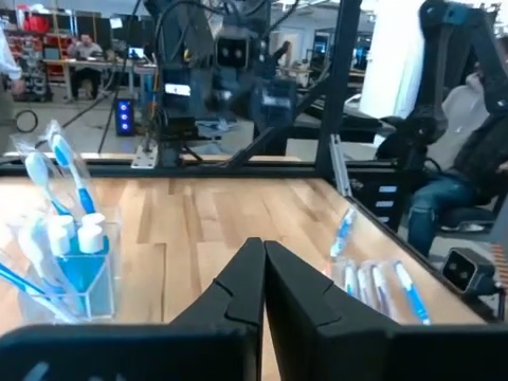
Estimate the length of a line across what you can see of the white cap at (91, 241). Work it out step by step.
Actual size ≈ 2.8 cm
Edge pixels: (91, 225), (91, 253)
Size in the image = 253 - 225 = 28 px
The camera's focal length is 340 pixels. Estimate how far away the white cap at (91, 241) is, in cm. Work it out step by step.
Depth = focal length × actual size / size in the image = 340 × 2.8 / 28 = 34.0 cm
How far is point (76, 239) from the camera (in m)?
0.350
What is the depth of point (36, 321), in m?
0.299
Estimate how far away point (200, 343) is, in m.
0.035
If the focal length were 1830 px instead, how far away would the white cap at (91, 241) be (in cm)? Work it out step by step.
Depth = focal length × actual size / size in the image = 1830 × 2.8 / 28 = 183.0 cm
